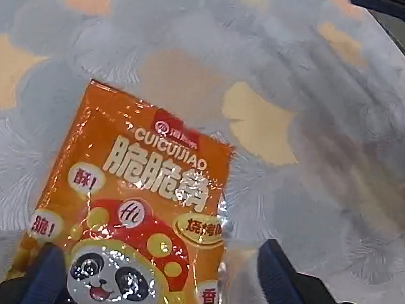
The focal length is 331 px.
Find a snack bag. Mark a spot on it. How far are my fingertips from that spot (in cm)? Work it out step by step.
Where the fingertips would meet: pixel (161, 249), depth: about 13.1 cm
Snack bag: pixel (133, 233), depth: about 12.7 cm
Ahead = object depth - fingertip depth = 12.7 - 13.1 = -0.4 cm
Right of the fingertips: about -1.1 cm
Down from the fingertips: about -0.8 cm
Straight-line distance = sqrt(ahead^2 + right^2 + down^2) = sqrt((-0.4)^2 + (-1.1)^2 + (-0.8)^2) = 1.4 cm
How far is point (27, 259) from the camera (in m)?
0.116
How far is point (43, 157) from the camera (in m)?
0.142
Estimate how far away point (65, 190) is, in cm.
13.1
